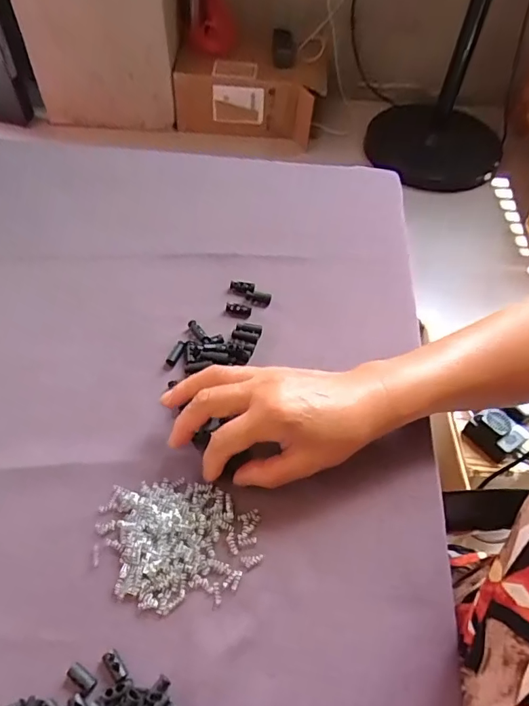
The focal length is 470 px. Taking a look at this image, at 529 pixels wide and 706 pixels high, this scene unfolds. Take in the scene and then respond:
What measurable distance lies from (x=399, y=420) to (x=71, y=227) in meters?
0.407

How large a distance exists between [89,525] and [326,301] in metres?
0.297

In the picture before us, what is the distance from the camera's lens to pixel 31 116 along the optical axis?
181.9cm

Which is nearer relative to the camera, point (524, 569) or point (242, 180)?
point (524, 569)

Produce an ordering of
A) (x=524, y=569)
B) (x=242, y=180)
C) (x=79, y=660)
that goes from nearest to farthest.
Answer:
(x=524, y=569) < (x=79, y=660) < (x=242, y=180)

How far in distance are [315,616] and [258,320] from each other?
26.4cm

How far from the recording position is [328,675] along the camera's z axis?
267 mm

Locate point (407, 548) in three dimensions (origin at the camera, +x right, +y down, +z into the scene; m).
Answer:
(0.100, 0.139, 0.319)

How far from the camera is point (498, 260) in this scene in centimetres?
131.4

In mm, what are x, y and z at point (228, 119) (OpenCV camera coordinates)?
(-134, -809, 1794)

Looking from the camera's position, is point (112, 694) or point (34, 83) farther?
point (34, 83)

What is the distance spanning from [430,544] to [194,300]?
0.991 feet

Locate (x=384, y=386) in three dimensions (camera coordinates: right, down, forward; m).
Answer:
(0.085, 0.027, 0.338)

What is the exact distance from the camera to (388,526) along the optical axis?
329mm

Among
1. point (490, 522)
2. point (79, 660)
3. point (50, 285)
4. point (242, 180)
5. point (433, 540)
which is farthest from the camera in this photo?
point (242, 180)

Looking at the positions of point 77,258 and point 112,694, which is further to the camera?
point 77,258

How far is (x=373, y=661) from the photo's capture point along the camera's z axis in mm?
273

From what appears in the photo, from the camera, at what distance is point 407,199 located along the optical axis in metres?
1.523

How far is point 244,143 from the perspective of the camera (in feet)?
6.173

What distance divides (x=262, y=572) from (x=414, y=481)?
0.133 metres

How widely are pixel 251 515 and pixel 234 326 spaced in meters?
0.184

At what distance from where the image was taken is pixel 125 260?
1.663ft

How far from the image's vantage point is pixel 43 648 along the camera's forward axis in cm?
27.0
